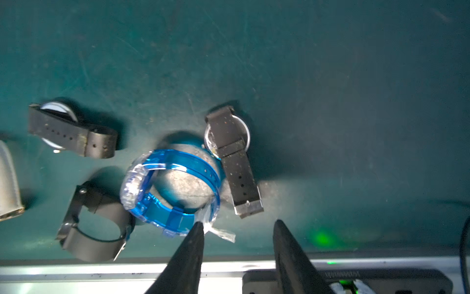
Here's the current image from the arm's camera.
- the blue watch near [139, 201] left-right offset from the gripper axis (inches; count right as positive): -3.2
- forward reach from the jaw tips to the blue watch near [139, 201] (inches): 1.4
